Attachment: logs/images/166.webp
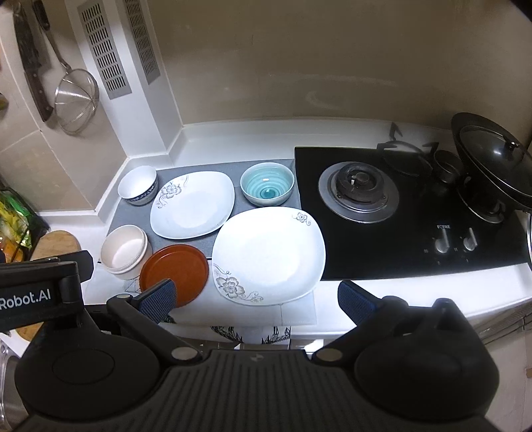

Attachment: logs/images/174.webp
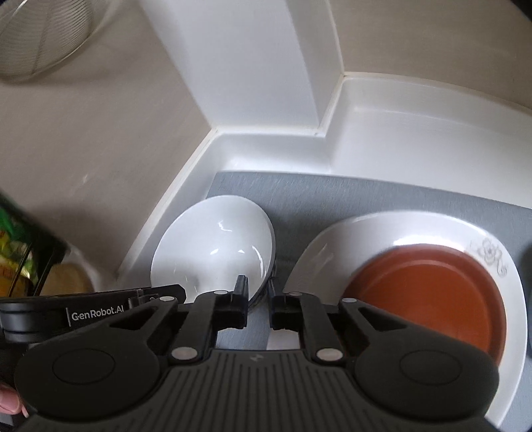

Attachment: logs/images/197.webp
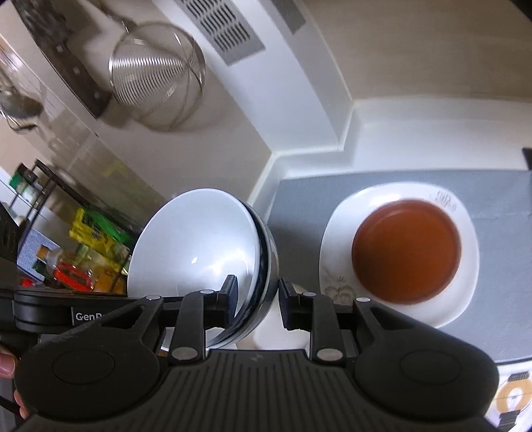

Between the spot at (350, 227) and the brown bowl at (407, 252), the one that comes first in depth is the brown bowl at (407, 252).
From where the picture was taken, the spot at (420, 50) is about 11.3in away.
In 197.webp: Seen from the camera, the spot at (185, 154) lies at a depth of 13.2in.
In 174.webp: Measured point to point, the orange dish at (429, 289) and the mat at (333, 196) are 5.2in apart.
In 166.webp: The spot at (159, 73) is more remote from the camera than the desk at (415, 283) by 6.6in.
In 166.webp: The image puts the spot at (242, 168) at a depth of 25.3in.
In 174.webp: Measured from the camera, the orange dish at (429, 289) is 6.1in away.
